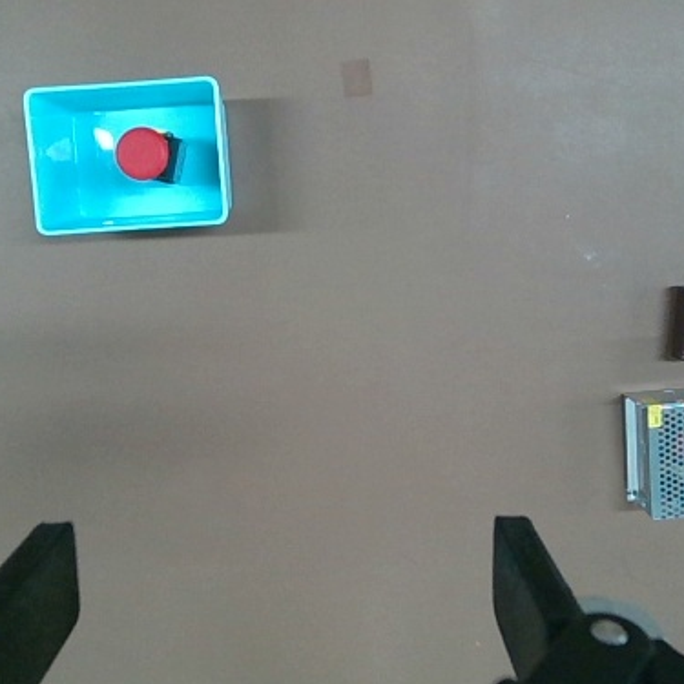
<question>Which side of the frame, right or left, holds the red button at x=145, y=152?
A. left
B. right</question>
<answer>A</answer>
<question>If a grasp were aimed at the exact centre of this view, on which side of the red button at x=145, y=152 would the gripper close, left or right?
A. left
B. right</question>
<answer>B</answer>
